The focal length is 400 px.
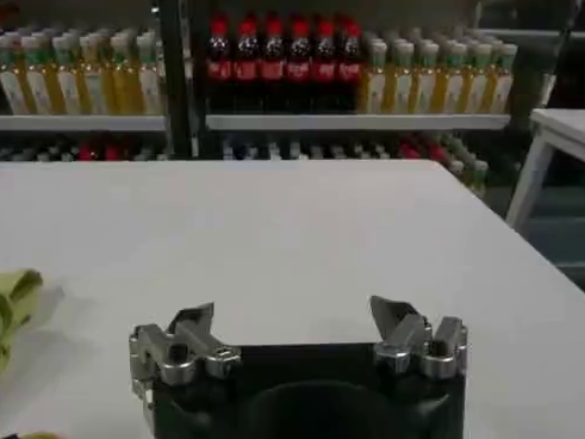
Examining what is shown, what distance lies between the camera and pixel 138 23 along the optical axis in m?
1.25

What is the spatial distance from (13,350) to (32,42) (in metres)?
1.01

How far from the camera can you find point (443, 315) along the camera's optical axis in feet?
1.15

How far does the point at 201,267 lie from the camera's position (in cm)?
39.6

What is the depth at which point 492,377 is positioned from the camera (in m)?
0.29

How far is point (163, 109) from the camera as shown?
107.9cm

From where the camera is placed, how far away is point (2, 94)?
105.4 centimetres

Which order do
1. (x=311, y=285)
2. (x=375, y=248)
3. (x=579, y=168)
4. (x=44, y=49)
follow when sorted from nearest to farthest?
(x=311, y=285) < (x=375, y=248) < (x=44, y=49) < (x=579, y=168)

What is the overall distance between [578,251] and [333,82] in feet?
4.91

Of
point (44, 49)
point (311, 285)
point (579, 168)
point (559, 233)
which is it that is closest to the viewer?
point (311, 285)

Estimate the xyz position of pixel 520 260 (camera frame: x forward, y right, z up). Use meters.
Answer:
(0.428, 0.246, -0.045)

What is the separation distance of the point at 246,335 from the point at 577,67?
223.2cm

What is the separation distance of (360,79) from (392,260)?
2.683 feet

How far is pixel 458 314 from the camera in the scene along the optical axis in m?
0.35

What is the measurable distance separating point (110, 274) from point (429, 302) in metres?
0.31

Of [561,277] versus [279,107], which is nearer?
[561,277]

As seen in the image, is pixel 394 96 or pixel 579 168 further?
pixel 579 168

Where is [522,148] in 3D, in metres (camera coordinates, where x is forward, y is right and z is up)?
(1.135, 0.657, 0.202)

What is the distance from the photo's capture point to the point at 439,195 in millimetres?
567

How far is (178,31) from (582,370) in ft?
3.11

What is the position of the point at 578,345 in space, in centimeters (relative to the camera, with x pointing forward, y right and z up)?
(32.4, 23.6, -10.4)

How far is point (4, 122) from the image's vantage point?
1.04 m

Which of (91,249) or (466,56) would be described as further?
(466,56)
